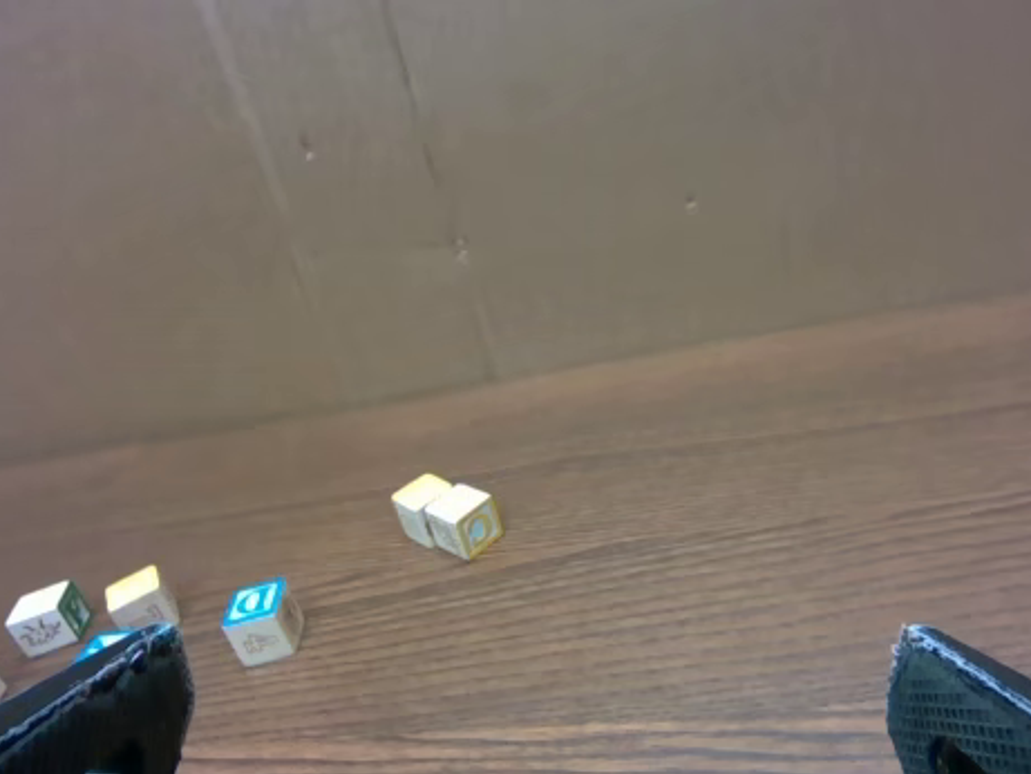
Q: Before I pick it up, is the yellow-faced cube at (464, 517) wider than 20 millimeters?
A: Yes
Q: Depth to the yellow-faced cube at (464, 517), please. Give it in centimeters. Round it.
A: 41 centimeters
